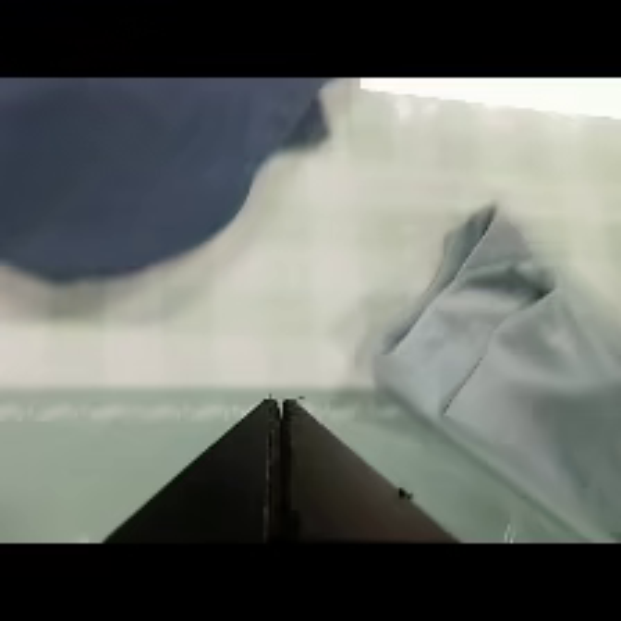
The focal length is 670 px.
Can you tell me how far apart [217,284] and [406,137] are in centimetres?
21.3

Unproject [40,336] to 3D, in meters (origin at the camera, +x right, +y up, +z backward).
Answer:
(-0.174, -0.011, -0.465)

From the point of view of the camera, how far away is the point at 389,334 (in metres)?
0.528

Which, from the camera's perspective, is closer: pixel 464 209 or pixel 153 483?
pixel 153 483

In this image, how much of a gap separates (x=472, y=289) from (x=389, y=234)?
0.277 feet

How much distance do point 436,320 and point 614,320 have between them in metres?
0.169

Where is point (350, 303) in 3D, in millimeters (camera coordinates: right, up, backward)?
(48, 14, -527)

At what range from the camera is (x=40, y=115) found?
46.7 cm

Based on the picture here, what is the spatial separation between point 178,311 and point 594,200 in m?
0.388

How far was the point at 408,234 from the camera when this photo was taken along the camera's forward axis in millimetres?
553

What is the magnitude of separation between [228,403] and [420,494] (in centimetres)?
16.0

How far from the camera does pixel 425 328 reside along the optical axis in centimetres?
53.7

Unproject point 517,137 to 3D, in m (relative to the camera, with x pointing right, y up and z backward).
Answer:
(0.205, 0.166, -0.599)

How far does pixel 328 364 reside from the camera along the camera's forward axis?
51.0cm

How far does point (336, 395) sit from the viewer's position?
50.5 centimetres

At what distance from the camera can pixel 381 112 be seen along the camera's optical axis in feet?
1.875

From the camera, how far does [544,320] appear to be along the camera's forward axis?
56.5 cm

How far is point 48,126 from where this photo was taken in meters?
0.468

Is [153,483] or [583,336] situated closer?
[153,483]

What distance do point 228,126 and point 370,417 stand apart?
0.811 ft
